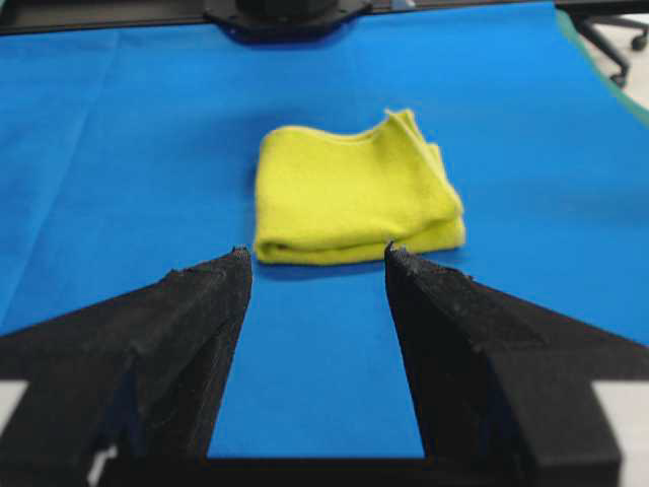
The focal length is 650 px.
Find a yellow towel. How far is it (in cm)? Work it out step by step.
Position in the image: (350, 194)
Opposite edges: (255, 204), (446, 176)
Span in the image = sqrt((446 - 255)^2 + (204 - 176)^2) = 193 px
Physical span ≈ 14.0 cm
Distance = focal length * physical span / span in the image = 650 * 14.0 / 193 = 47.2 cm
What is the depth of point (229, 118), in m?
0.625
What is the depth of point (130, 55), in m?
0.747
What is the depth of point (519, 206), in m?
0.498
